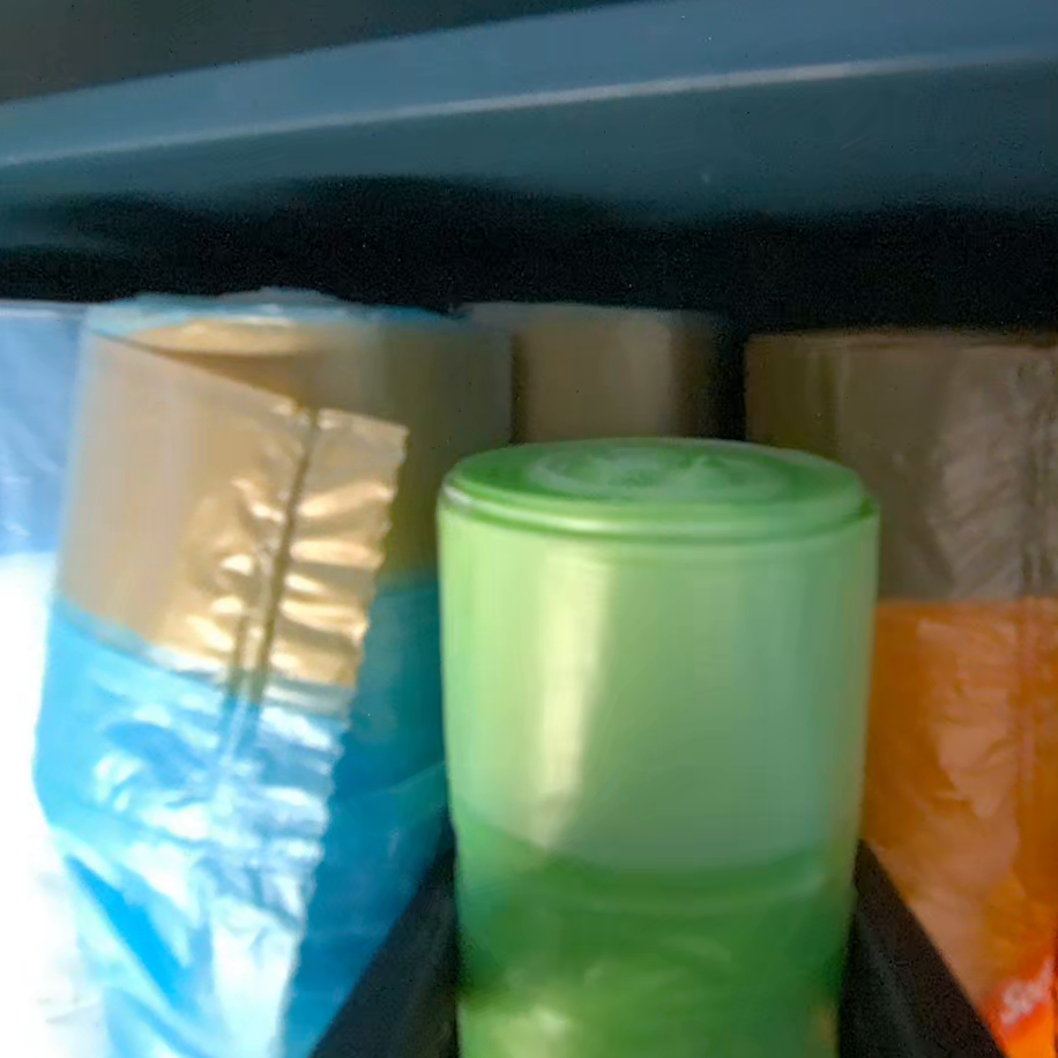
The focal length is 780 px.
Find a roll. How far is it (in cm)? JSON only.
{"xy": [653, 702], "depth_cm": 6.7}
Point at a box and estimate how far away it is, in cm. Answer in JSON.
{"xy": [593, 128], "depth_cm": 7.7}
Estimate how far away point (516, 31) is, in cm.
7.2
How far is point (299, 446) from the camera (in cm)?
7.3
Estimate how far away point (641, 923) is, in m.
0.069
